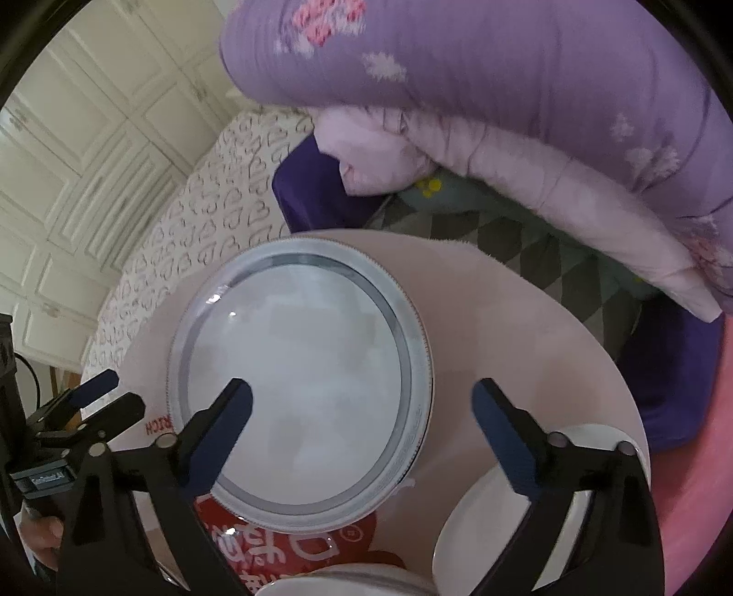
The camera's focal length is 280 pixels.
Distance, pixel (394, 281) to pixel (455, 256) in metres? Answer: It comes to 0.058 m.
Between pixel (328, 324) and pixel (401, 358), which is further from where the shot was taken? Answer: My answer is pixel (328, 324).
Pixel (536, 373) is how far from the camera in metres? Answer: Close to 0.150 m.
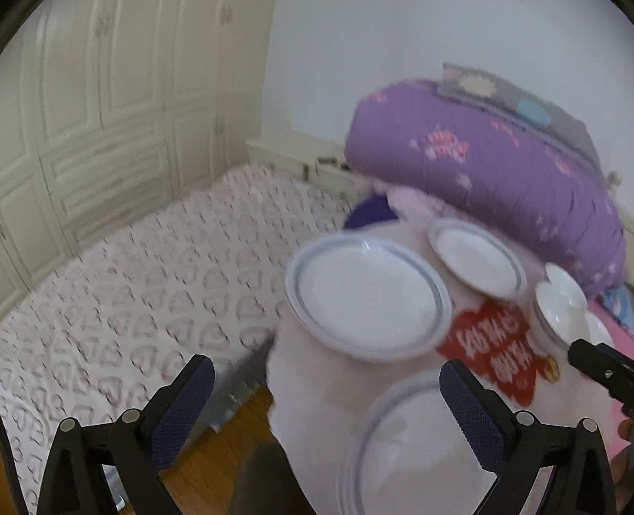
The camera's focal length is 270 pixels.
Distance, pixel (506, 418) to pixel (134, 161) in metres? Answer: It comes to 1.809 m.
Between pixel (134, 161) and pixel (350, 269), which is further from where the shot was taken? Answer: My answer is pixel (134, 161).
Pixel (218, 63) is how far from the camera in metres? Answer: Close to 1.467 m.
